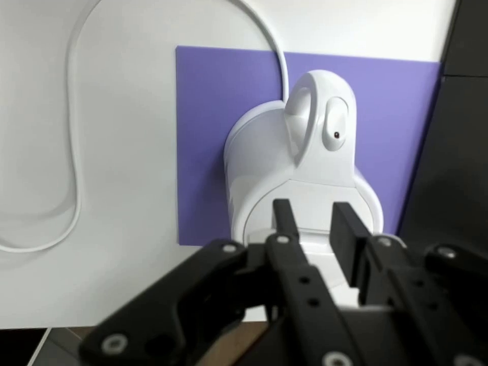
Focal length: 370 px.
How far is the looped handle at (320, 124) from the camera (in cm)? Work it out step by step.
Real size ≈ 9.1 cm
Edges: (320, 70), (320, 183)
Apparent size = 183 − 70 = 113 px
Depth = focal length × real size ÷ apparent size = 370 × 9.1 ÷ 113 = 29.8 cm
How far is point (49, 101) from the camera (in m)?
0.42
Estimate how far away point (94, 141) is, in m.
0.44
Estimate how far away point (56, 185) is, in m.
0.47
